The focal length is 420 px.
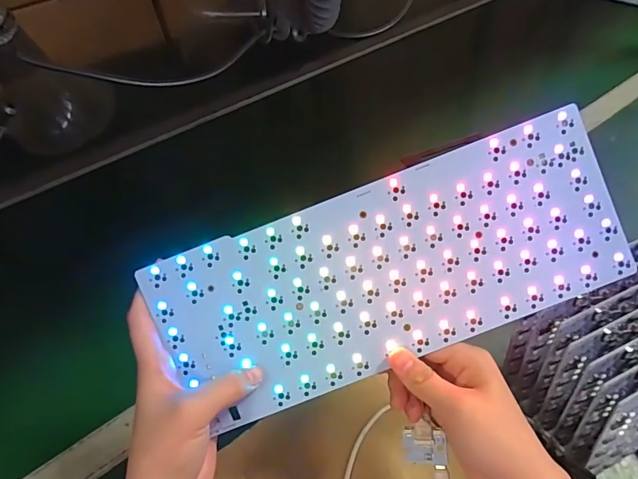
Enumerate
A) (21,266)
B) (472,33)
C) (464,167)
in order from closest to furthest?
(464,167), (21,266), (472,33)

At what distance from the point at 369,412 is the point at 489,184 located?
22.9 centimetres

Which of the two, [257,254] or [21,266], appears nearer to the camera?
[257,254]

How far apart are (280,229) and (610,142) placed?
59.4 cm

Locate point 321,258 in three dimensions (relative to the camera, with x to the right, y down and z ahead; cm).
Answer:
(0.2, 1.3, 28.4)

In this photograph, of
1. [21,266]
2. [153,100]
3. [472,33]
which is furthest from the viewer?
[472,33]

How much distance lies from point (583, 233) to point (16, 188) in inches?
29.04

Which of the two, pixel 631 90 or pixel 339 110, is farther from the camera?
pixel 339 110

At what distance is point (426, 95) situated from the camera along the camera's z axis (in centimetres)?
118.8

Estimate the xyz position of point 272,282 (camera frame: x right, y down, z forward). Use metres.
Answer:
(-0.031, 0.029, 0.284)

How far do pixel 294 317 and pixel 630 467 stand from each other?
0.323m

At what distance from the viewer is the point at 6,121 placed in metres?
0.721

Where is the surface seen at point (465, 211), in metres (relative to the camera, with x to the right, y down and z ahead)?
(0.099, -0.019, 0.282)

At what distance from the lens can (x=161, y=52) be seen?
3.172ft

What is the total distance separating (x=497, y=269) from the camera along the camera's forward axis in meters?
0.282

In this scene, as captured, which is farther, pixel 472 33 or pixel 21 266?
pixel 472 33

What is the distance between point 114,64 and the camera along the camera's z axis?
3.024 feet

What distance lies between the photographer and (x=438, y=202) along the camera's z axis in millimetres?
282

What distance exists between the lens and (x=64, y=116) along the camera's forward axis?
2.176 feet

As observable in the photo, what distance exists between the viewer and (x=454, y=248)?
0.282 metres

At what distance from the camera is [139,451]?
0.803 ft

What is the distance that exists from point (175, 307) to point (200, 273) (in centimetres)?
2.9

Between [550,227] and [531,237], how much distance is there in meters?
0.014
